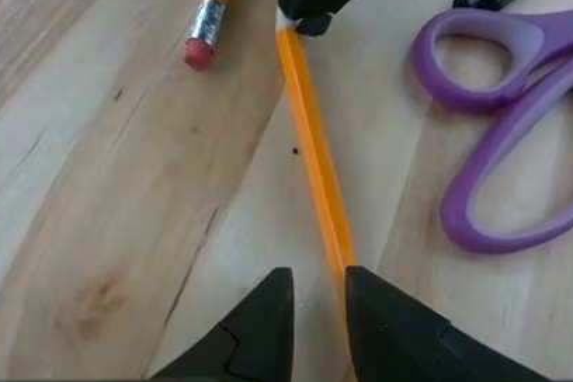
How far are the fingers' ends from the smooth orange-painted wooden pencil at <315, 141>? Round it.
4 cm

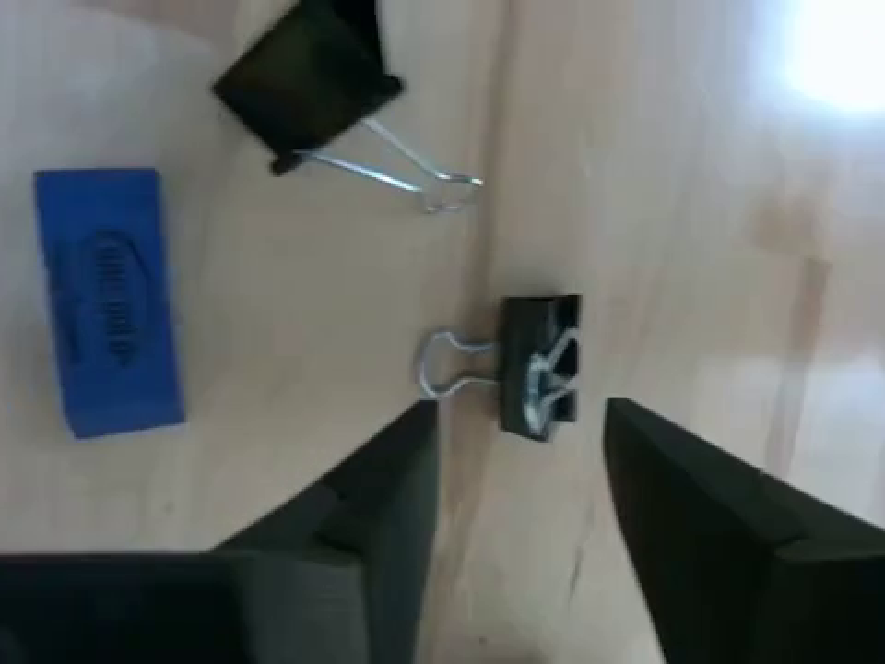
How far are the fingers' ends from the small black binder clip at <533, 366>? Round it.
3 cm

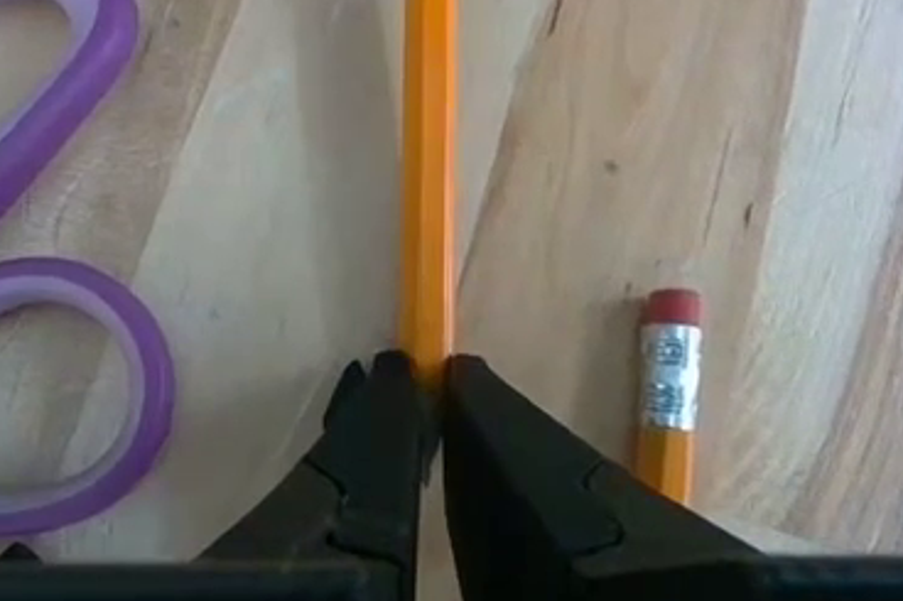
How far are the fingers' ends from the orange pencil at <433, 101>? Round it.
4 cm

